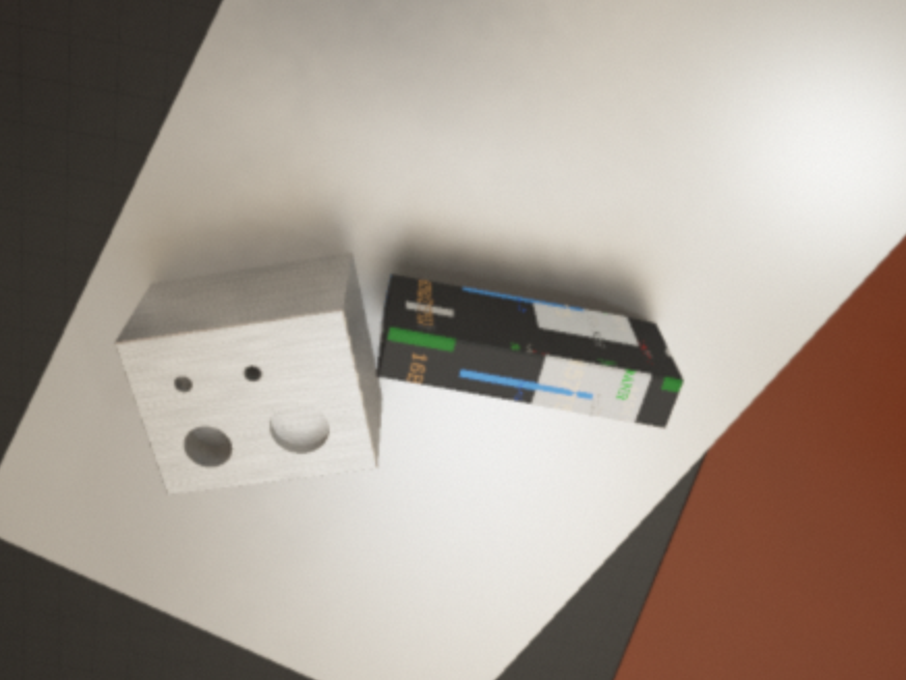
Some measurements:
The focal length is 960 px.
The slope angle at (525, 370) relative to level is 0 degrees.
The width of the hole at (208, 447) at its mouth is 1.7 cm.
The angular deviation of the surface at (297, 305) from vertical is 1 degree.
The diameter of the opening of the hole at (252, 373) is 0.6 cm.
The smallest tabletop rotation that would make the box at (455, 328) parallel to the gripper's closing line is 10 degrees.
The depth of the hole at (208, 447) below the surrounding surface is 1.3 cm.
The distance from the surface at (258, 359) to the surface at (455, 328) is 6.4 cm.
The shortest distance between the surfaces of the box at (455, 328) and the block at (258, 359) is 0.5 cm.
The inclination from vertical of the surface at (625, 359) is 1 degree.
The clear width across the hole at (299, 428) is 2.0 cm.
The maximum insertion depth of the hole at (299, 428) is 0.5 cm.
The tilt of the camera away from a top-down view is 27 degrees.
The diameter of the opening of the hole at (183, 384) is 0.6 cm.
